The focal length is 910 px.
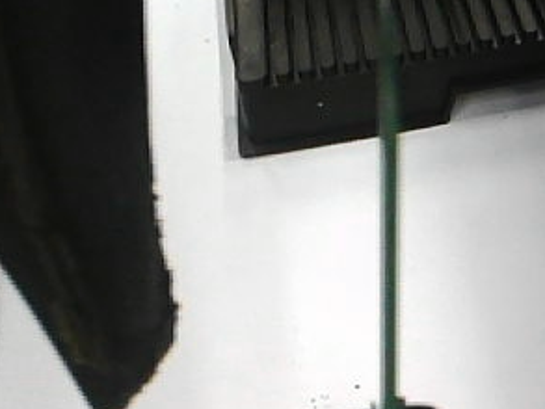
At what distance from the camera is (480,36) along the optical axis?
1.209ft

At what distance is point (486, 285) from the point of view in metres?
0.34

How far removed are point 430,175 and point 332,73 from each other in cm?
5.9

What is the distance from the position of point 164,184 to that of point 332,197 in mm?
74

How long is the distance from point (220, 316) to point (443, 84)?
0.13m

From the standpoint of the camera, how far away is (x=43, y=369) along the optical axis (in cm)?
36.2

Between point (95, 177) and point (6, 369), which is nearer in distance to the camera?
point (95, 177)

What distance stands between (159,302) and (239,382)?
21.6cm

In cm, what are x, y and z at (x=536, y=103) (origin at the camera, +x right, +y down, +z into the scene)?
(11.4, -4.4, 38.9)

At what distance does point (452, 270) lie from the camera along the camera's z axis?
352mm

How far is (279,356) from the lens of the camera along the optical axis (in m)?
0.35

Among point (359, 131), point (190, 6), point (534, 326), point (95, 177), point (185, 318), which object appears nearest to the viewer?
point (95, 177)

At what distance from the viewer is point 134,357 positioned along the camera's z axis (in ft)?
0.41

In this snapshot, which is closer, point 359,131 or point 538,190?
point 538,190

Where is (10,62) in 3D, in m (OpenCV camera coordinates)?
(-0.026, -0.014, 0.097)

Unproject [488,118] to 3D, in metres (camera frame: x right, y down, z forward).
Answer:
(0.093, -0.038, 0.390)

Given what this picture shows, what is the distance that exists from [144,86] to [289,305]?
22.7 centimetres

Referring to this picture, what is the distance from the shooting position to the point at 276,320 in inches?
13.97

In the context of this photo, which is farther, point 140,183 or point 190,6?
point 190,6

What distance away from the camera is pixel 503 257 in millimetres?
351

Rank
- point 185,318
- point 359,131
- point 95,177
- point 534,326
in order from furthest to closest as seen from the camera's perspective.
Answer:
point 359,131 → point 185,318 → point 534,326 → point 95,177

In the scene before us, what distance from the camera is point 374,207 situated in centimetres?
37.6
